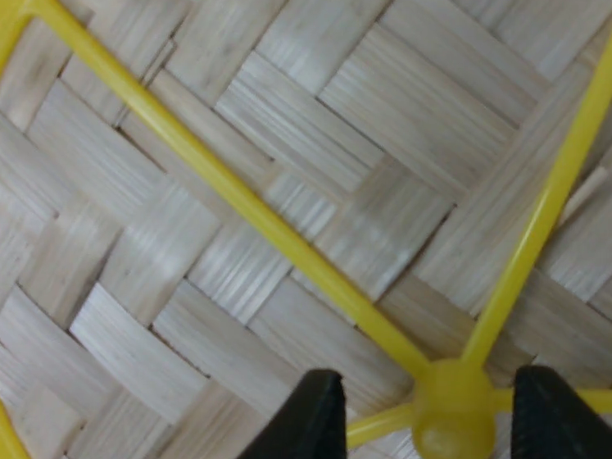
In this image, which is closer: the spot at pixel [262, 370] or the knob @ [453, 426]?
Looks like the knob @ [453, 426].
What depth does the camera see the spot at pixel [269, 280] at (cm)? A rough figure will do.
It's roughly 13cm from the lens.
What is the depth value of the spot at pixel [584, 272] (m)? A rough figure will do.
Around 0.12m.
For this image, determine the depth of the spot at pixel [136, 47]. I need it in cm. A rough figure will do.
13cm, roughly.
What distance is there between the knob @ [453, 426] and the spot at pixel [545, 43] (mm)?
My estimate is 64mm.
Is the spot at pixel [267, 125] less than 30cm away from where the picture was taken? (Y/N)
Y
